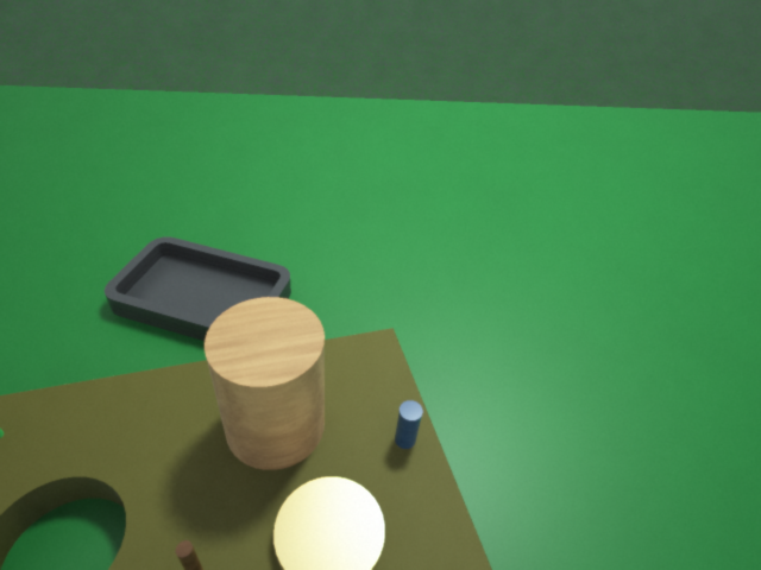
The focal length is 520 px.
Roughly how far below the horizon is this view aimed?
43 degrees
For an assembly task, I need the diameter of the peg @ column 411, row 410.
1.0 cm
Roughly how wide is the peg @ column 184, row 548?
0.5 cm
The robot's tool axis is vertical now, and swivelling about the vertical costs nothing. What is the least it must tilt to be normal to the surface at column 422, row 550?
0 degrees
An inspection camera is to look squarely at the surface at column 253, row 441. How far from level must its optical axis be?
0 degrees
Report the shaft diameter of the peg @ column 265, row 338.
4.3 cm
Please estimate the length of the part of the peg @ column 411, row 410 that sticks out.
2.3 cm
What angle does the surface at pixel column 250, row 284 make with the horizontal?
0 degrees
